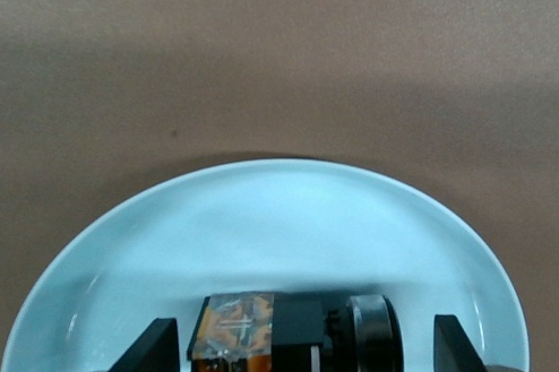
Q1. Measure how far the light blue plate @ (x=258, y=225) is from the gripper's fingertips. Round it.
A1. It measures 0.04 metres.

